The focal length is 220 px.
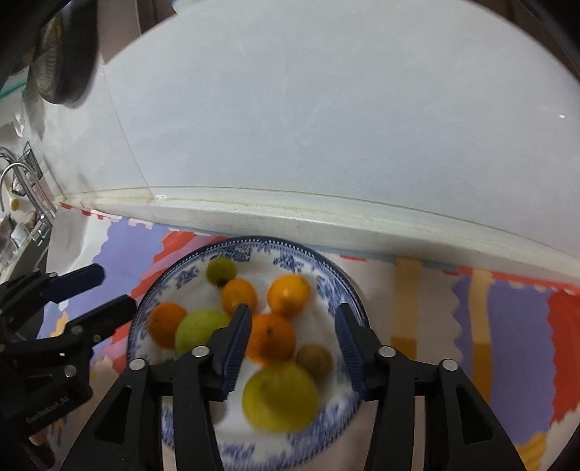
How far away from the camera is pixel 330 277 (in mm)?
193

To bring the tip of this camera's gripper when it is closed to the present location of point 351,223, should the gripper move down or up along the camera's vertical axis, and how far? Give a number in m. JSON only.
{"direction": "up", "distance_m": 0.059}

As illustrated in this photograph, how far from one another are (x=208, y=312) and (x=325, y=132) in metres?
0.155

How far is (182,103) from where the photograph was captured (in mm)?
149

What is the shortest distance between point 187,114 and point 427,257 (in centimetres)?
25.8

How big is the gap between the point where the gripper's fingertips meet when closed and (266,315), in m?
0.034

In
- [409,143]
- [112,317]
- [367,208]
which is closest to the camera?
[112,317]

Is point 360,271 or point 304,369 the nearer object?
point 304,369

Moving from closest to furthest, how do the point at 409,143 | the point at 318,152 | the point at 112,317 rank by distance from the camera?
the point at 112,317, the point at 409,143, the point at 318,152

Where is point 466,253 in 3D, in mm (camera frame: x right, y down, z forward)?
(164, 4, 166)

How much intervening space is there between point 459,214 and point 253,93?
19.7 cm

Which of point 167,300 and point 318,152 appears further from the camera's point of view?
point 167,300

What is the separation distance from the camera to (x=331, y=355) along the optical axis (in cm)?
14.5

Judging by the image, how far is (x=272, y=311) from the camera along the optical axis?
0.598ft

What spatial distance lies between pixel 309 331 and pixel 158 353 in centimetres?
13.9

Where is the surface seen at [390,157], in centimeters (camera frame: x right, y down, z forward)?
(7.3, -6.8, 14.5)

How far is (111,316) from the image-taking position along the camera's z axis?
9.7cm

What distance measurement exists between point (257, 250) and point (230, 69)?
0.169m

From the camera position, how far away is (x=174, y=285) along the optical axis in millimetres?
205

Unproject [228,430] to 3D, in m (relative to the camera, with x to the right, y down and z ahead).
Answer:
(-0.048, 0.135, 0.120)

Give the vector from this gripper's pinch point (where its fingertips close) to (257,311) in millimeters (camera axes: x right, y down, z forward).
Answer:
(-32, 18, 58)

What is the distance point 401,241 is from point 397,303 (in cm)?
5.6

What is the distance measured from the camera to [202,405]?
5.1 centimetres

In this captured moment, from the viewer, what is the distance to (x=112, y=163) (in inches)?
9.10

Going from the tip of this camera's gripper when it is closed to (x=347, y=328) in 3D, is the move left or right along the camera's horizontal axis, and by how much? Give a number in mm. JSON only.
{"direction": "right", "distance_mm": 22}

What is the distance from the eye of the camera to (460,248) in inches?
6.50

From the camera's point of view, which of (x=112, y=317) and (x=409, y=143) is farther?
(x=409, y=143)
